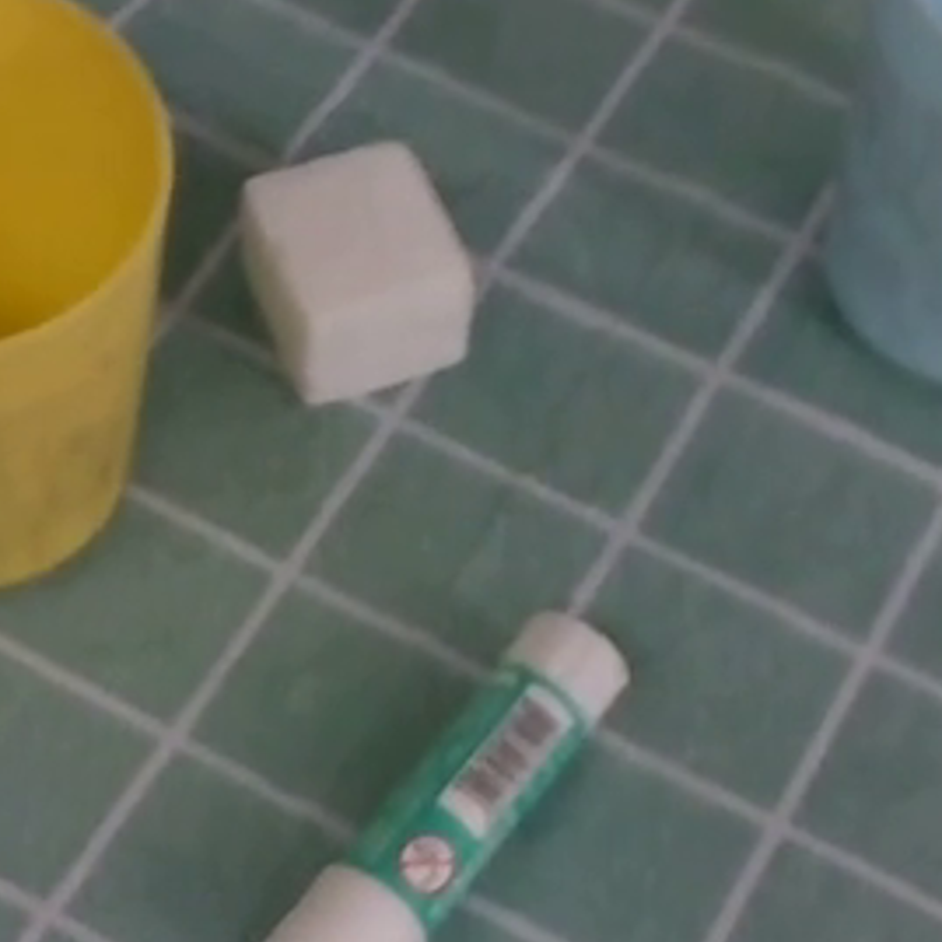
Need depth of the small white cube located at column 362, row 281 from the camera. No need to be exact. Use a full sentence.
The distance from the camera to the small white cube located at column 362, row 281 is 42cm.

Measure the width of the small white cube located at column 362, row 281 from the image. No need to be exact. Use a full sentence.
A gripper closing on the small white cube located at column 362, row 281 needs an opening of about 4cm.

